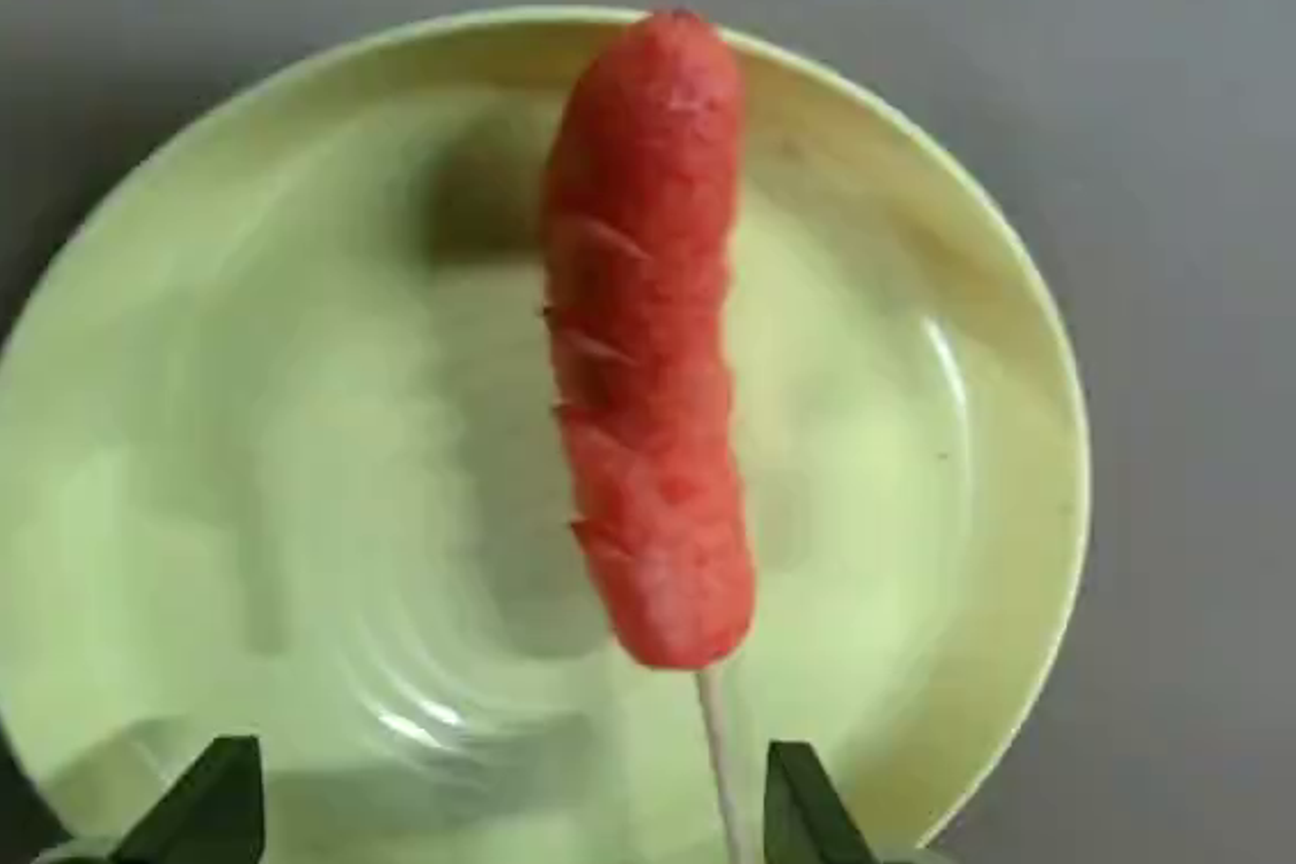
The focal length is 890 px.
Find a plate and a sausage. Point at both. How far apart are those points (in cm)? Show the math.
Plate: at (173, 441), depth ≈ 14.5 cm
Sausage: at (661, 349), depth ≈ 12.2 cm
Difference across the image ≈ 7.8 cm
Depth difference = 14.5 − 12.2 = 2.3 cm
Distance = √(difference across the image² + depth difference²) = √(7.8² + 2.3²) = 8.1 cm
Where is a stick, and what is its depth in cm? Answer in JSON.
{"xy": [725, 796], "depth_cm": 17.5}
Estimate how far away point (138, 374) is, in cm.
13.9
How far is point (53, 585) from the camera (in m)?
0.14
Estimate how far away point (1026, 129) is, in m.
0.15
